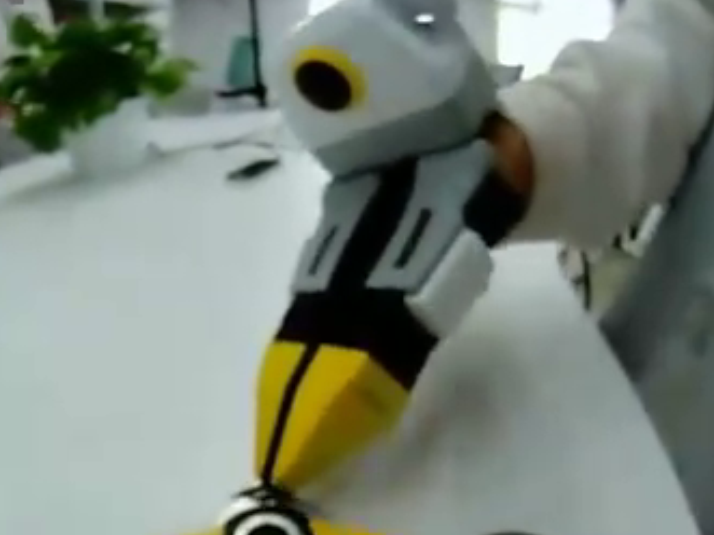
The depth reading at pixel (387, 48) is 142 mm.
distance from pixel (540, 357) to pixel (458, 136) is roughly 138 mm
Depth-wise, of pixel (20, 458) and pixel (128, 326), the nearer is pixel (20, 458).
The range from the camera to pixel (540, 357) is 239 mm.
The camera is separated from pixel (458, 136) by 162 mm.
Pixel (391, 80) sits 148 mm from the camera.
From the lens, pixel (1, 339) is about 225 mm away.
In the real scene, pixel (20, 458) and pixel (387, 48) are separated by 218 mm, point to point.
